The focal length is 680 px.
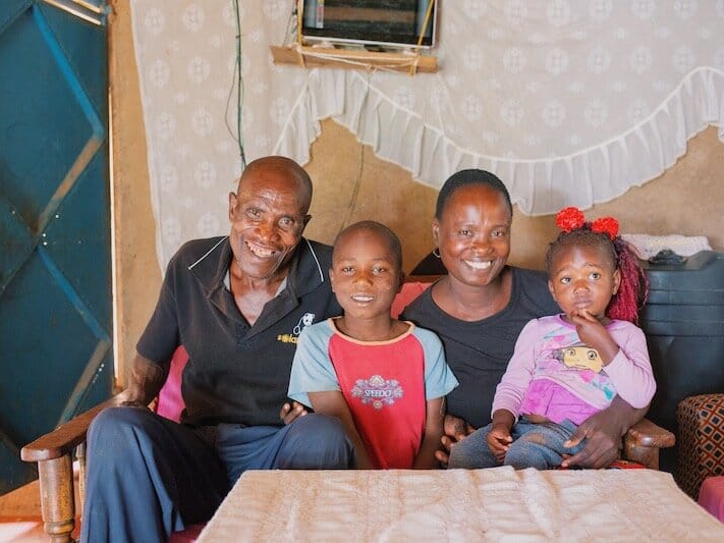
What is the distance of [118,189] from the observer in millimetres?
3174

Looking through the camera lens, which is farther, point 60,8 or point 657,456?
point 60,8

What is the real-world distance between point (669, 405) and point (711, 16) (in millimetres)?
1794

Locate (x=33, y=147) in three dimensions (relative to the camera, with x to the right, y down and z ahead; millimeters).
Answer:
(-1399, -528, 2909)

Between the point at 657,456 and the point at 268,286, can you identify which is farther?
the point at 268,286

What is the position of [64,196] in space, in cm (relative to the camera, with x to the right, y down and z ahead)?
(-133, -34, 305)

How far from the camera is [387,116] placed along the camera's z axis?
10.1ft

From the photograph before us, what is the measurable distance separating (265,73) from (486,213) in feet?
4.86

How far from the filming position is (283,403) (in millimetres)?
2067

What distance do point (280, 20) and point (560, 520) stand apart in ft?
8.24

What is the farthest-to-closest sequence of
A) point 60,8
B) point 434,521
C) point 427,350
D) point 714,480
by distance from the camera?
point 60,8
point 427,350
point 714,480
point 434,521

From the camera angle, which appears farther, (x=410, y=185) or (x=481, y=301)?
(x=410, y=185)

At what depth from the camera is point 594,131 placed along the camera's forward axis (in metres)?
3.09

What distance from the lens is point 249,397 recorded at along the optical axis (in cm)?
206

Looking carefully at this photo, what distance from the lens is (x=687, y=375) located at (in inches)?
101

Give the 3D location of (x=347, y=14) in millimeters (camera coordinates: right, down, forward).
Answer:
(-62, -1120, 2962)

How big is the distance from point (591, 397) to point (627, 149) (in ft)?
5.27

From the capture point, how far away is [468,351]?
2.11 meters

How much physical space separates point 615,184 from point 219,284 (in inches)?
76.5

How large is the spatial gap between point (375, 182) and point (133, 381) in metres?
1.50

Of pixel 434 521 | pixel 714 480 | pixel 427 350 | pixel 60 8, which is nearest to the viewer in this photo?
pixel 434 521

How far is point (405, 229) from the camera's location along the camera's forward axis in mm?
3181

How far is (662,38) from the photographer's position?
10.1ft
